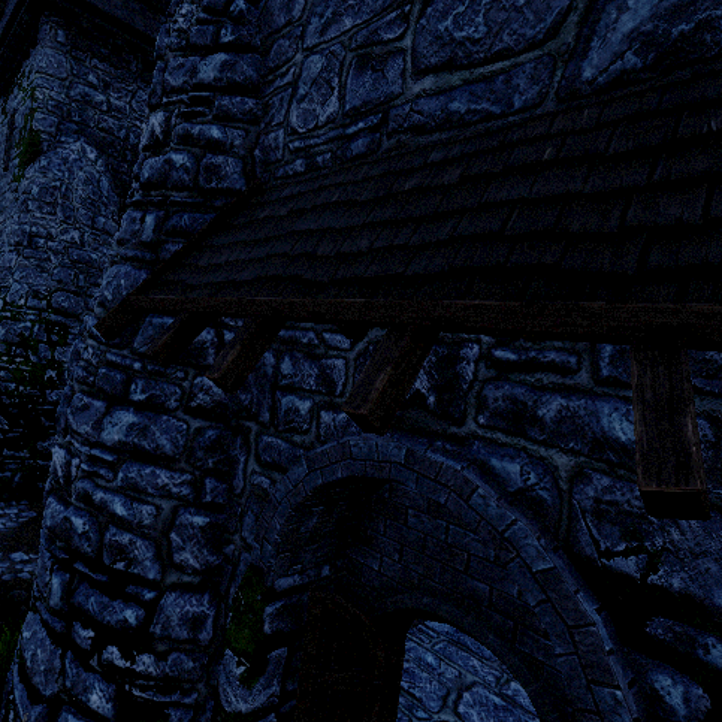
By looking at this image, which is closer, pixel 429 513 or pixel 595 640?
pixel 595 640

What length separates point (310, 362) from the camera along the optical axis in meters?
4.32

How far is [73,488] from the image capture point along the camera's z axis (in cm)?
529

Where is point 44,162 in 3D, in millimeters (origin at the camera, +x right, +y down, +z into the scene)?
(-9267, -5818, 13681)

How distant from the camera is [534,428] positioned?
287 cm

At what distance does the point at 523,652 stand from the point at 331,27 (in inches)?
224

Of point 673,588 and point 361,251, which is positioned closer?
point 673,588

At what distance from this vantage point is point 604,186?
2123mm

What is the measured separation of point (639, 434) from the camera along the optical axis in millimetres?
1425

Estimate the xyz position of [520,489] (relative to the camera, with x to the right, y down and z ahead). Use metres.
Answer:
(0.95, 0.77, 2.90)

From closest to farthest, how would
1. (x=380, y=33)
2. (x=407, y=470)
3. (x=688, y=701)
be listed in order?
1. (x=688, y=701)
2. (x=407, y=470)
3. (x=380, y=33)

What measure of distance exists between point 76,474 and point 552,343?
5152mm

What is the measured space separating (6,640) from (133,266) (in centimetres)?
567

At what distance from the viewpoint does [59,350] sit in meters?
13.6

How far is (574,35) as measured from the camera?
2.86m

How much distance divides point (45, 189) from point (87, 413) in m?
11.5

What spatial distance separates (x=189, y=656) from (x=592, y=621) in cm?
410

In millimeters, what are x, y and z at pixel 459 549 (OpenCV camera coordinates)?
(868, 1660, 4276)

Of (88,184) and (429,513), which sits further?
(88,184)

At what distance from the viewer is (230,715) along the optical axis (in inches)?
173

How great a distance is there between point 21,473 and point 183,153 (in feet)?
39.4

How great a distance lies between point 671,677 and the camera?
2331 millimetres

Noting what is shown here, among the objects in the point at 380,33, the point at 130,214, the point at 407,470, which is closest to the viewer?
the point at 407,470
